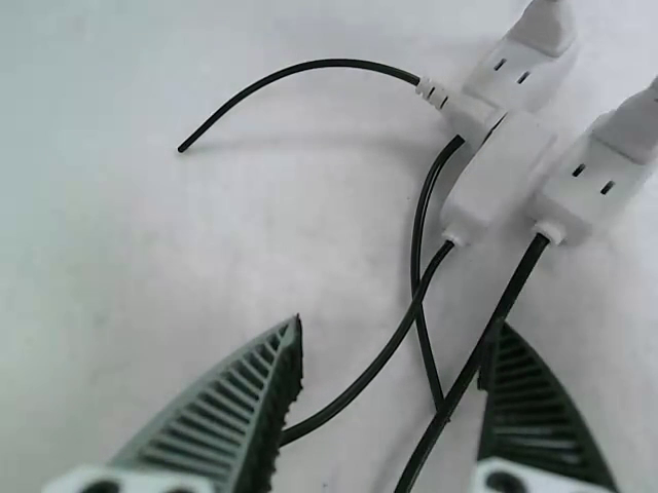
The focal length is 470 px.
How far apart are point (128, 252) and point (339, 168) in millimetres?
92

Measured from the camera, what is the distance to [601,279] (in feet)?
0.52

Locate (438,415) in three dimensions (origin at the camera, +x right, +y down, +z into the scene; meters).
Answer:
(0.039, 0.056, 0.151)

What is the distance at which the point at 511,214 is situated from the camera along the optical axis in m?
0.17

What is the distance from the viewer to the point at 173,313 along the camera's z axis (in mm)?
180

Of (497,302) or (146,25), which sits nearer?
(497,302)

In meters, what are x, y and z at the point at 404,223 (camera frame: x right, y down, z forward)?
(0.033, -0.007, 0.178)

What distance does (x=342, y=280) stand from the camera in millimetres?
175

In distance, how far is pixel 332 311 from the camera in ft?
0.56

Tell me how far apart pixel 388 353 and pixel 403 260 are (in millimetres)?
36

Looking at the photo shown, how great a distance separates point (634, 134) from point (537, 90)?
1.44 inches

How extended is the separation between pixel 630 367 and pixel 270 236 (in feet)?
0.43

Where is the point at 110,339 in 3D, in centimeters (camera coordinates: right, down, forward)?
(-8.0, 3.8, 18.1)

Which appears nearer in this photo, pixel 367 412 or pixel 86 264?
pixel 367 412

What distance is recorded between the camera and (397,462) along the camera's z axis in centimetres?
15.3

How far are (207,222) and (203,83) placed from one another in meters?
0.07

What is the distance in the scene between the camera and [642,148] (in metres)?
0.15

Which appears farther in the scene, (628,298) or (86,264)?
(86,264)

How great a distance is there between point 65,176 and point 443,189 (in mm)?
161

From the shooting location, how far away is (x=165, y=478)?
7.8 centimetres

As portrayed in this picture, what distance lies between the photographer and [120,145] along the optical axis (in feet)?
0.68
